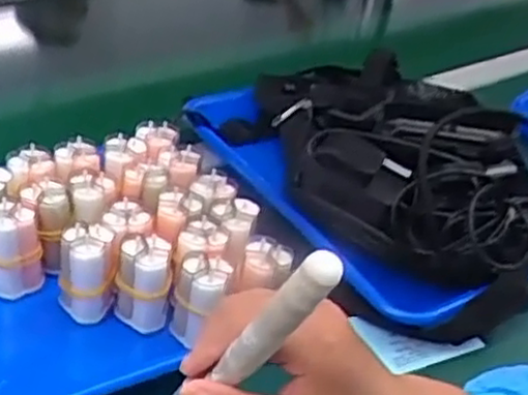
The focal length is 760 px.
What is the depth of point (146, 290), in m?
0.504
